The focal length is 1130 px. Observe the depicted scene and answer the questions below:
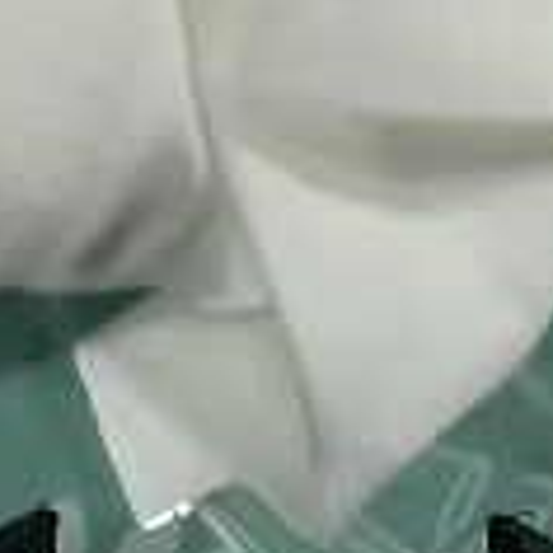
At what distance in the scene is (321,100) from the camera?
0.207 meters

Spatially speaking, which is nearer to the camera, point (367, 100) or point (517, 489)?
point (367, 100)

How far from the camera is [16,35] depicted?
17.0cm

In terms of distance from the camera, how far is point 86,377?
0.192 m

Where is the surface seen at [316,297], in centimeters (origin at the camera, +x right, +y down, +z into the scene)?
(0.8, 0.4, 21.7)

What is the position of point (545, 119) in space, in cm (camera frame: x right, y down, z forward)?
(5.7, -3.3, 24.3)

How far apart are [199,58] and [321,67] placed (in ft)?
0.083

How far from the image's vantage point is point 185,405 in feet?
0.672

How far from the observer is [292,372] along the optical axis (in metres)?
0.218

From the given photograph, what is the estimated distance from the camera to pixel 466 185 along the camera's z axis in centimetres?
23.7

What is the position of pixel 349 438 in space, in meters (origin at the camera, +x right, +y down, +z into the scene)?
(0.015, 0.033, 0.230)

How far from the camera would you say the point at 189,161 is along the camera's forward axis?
0.628 feet

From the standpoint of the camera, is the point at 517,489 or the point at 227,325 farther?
the point at 517,489

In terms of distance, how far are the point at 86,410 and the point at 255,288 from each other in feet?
0.128

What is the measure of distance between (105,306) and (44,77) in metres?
0.039

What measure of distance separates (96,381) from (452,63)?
93 mm

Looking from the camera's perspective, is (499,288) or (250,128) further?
(499,288)

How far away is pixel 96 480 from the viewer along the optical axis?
0.650ft

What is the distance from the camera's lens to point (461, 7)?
22.2 cm

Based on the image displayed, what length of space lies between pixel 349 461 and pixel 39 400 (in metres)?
0.073
